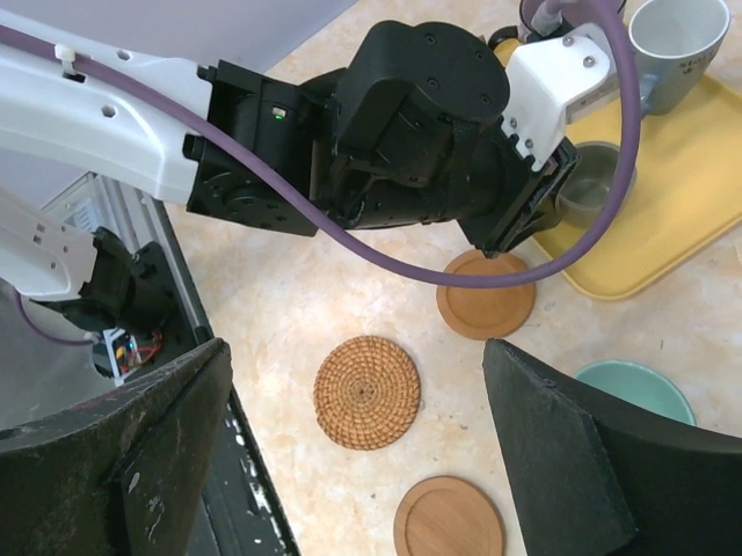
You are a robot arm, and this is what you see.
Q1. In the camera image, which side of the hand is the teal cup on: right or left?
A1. Right

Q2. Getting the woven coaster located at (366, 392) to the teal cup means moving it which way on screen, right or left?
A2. Right

